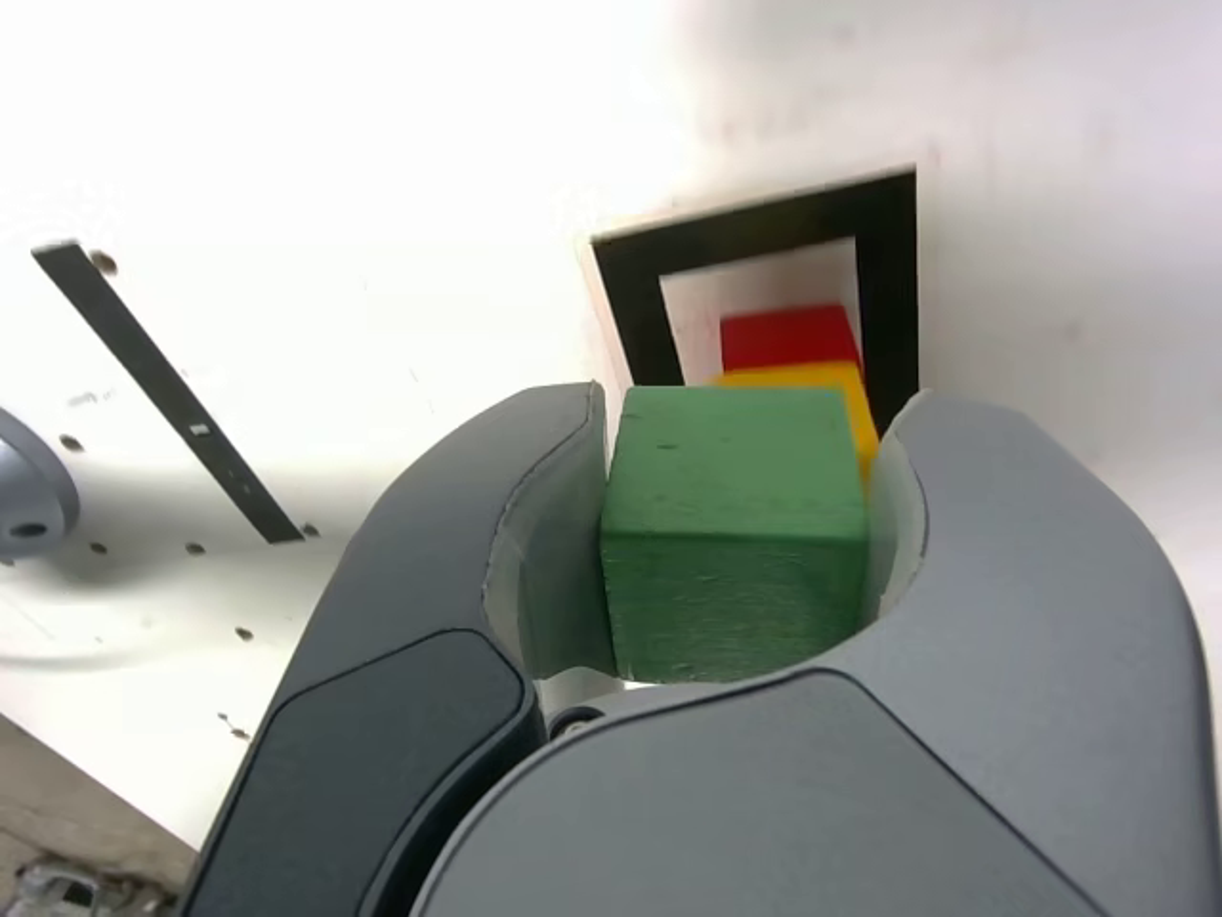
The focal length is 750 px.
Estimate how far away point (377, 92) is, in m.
0.211
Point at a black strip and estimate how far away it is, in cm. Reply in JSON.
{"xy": [69, 268], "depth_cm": 25.8}
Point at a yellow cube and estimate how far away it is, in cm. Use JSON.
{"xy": [846, 373], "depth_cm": 20.8}
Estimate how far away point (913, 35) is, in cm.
19.1
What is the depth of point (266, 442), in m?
0.304
